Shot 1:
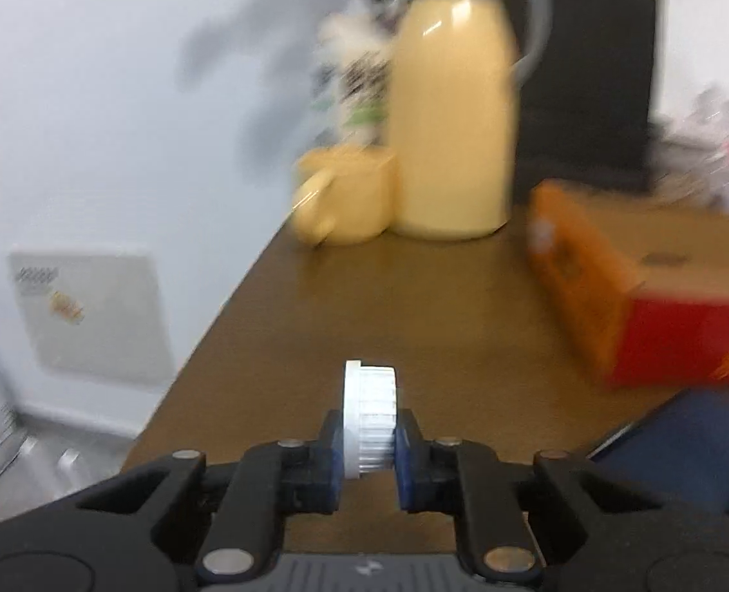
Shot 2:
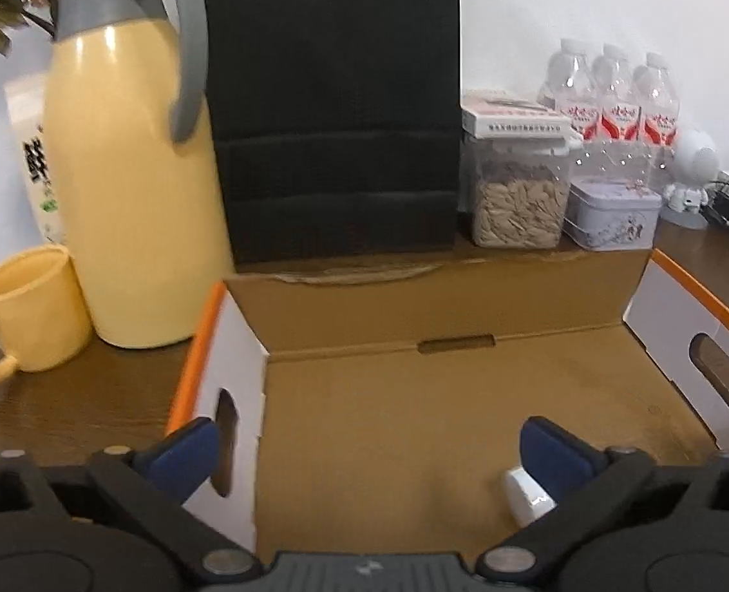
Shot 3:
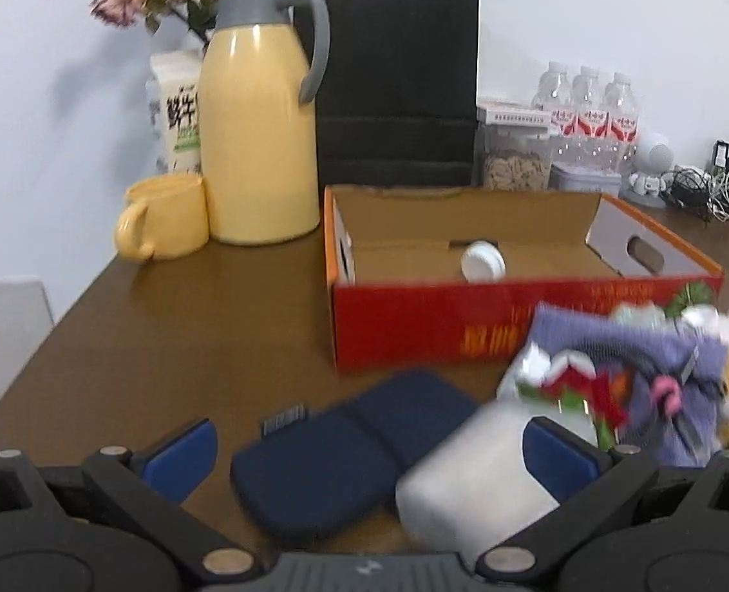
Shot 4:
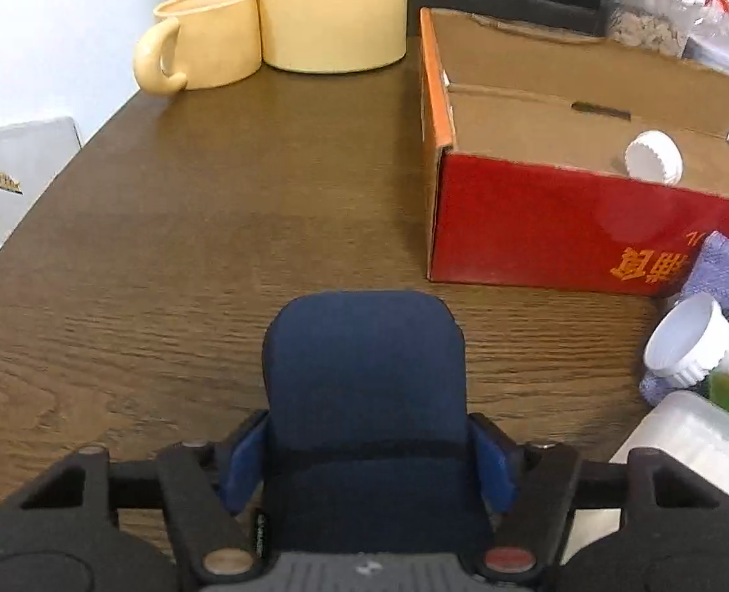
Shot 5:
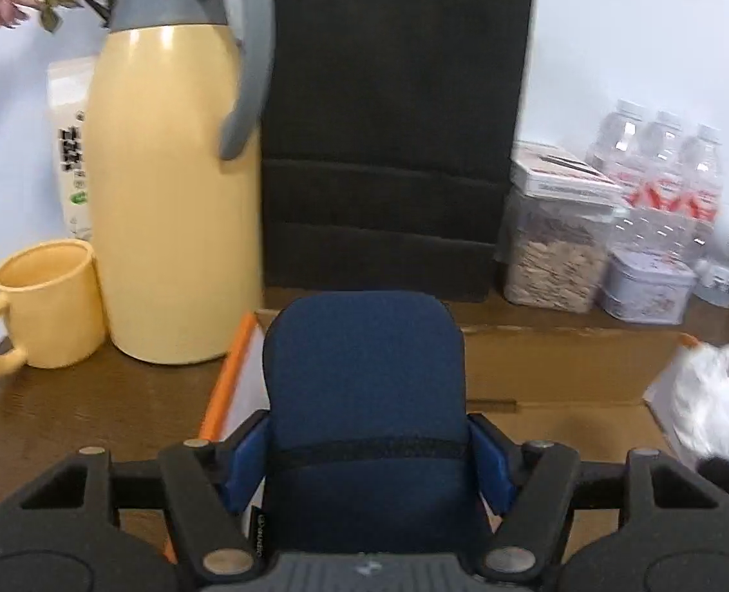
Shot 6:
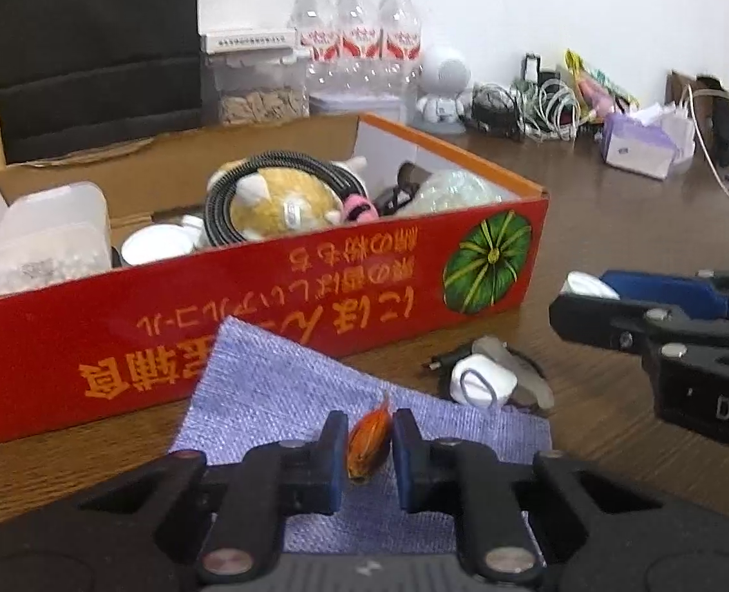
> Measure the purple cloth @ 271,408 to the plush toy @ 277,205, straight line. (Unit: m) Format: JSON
{"answer_m": 0.117}
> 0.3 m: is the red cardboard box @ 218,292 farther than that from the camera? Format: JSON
{"answer": false}
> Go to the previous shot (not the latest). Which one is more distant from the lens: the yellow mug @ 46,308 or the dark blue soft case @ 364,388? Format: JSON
{"answer": "yellow mug"}
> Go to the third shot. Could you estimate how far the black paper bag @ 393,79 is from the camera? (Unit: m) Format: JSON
{"answer_m": 0.609}
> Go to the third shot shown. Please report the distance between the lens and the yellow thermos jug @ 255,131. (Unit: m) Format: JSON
{"answer_m": 0.490}
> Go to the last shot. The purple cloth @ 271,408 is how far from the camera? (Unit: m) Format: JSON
{"answer_m": 0.182}
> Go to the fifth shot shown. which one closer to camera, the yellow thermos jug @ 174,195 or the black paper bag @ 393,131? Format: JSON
{"answer": "yellow thermos jug"}
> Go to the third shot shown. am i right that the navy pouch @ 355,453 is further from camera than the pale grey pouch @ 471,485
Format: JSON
{"answer": true}
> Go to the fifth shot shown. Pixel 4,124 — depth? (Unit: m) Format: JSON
{"answer_m": 0.507}
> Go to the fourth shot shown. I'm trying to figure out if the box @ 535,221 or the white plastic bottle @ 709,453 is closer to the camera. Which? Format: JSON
{"answer": "white plastic bottle"}
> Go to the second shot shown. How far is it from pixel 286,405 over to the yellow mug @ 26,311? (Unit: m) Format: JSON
{"answer_m": 0.227}
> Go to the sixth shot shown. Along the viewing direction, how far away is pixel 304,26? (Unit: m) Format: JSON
{"answer_m": 0.573}
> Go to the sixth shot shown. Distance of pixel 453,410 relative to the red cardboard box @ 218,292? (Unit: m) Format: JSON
{"answer_m": 0.104}
